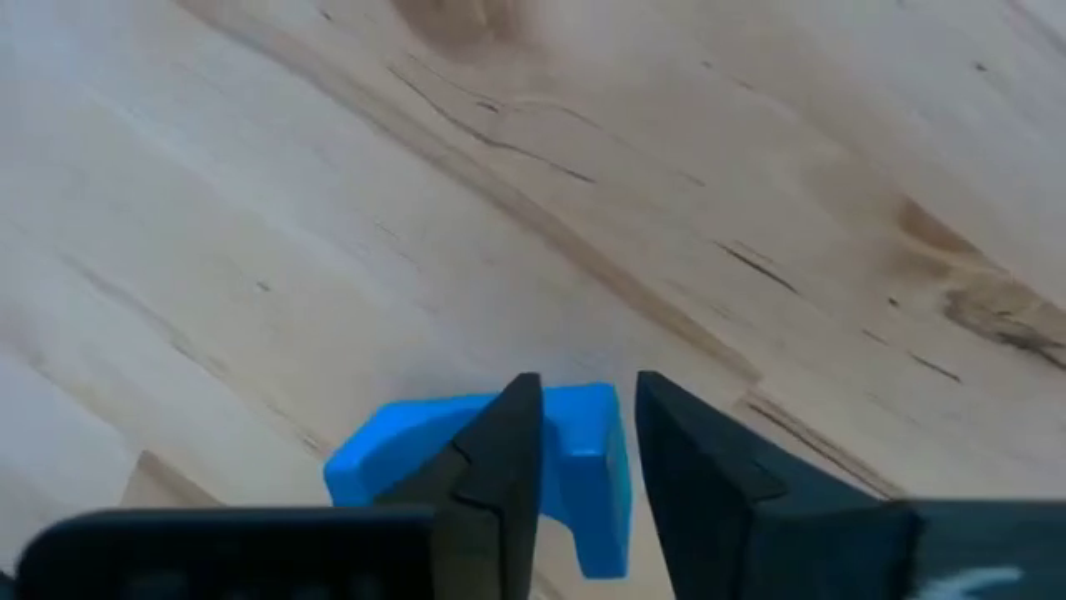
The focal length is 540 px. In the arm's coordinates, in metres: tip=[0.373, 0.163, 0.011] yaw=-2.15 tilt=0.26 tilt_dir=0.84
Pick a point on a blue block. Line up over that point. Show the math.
Blue block: pixel (587, 437)
Where the gripper would land: (594, 394)
Error right in the image ≈ 0.000 m
Error up in the image ≈ -0.004 m
Image right, in the arm's axes = (cos(yaw), sin(yaw)) = (cos(-2.15), sin(-2.15)) = (-0.547, -0.837)
Image up, in the arm's axes = (-sin(yaw), cos(yaw)) = (0.837, -0.547)
Move = error right * image right + error up * image up = 0.000 * (-0.547, -0.837) + (-0.004) * (0.837, -0.547) = (-0.003, 0.002) m
New position = tip + move = (0.373, 0.163) + (-0.003, 0.002) = (0.370, 0.165) m
Distance to move = sqrt((-0.003)^2 + 0.002^2) = 0.004 m
Already lined up (within 0.02 m)? 0.004 < 0.02, so yes
